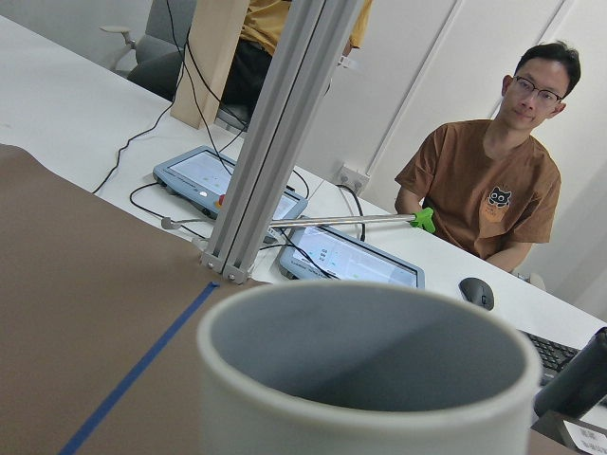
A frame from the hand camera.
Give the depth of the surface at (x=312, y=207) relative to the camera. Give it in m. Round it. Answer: About 1.10 m from the camera.
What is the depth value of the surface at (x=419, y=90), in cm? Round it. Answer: Roughly 225 cm.
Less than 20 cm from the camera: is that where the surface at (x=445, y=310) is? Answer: yes
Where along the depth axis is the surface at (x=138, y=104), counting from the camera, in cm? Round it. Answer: Roughly 120 cm from the viewpoint.
